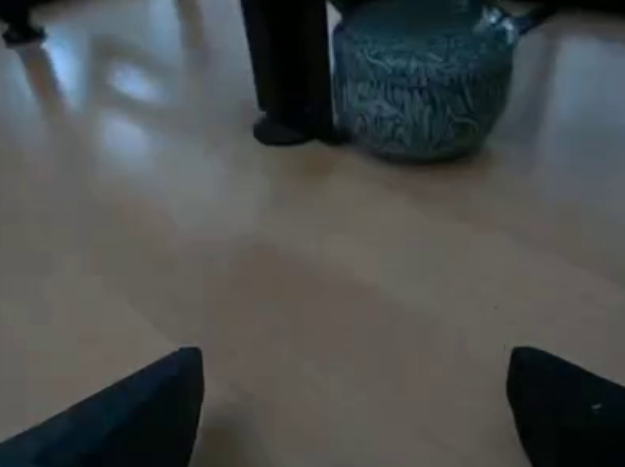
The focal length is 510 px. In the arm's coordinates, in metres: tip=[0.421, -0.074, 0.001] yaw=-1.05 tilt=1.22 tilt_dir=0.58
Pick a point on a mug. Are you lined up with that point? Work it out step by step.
Mug: at (419, 76)
Where the gripper would land if lowered vertically: (362, 399)
Offset right in the image: about 0.028 m
Offset up in the image: about 0.093 m
Image right, in the arm's axes = (cos(yaw), sin(yaw)) = (cos(-1.05), sin(-1.05)) = (0.498, -0.867)
Image up, in the arm's axes = (-sin(yaw), cos(yaw)) = (0.867, 0.498)
Move = offset right * image right + offset up * image up = 0.028 * (0.498, -0.867) + 0.093 * (0.867, 0.498) = (0.095, 0.022) m
New position = tip + move = (0.421, -0.074) + (0.095, 0.022) = (0.516, -0.052) m
Distance to move = sqrt(0.095^2 + 0.022^2) = 0.098 m
Lined up (within 0.02 m)? 0.098 >= 0.02, so no
